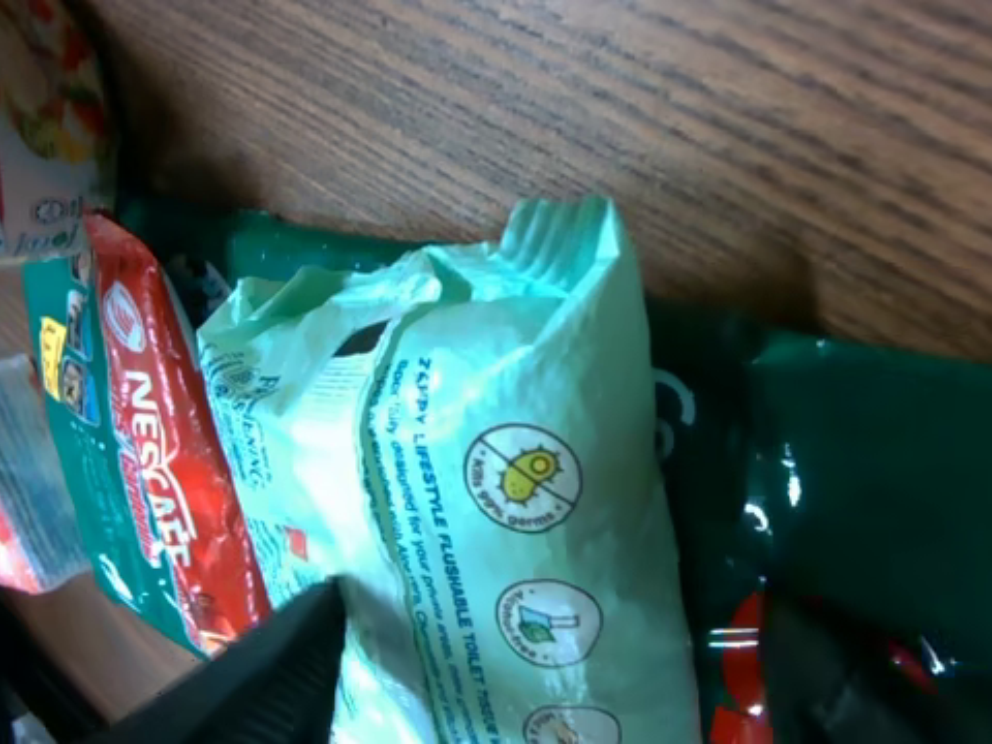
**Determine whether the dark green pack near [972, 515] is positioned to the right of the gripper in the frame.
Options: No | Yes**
Yes

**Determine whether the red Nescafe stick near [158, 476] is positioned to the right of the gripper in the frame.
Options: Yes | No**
No

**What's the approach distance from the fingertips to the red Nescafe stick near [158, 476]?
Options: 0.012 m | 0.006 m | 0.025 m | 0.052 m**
0.052 m

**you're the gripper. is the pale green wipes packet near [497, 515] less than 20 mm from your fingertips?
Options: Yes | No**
No

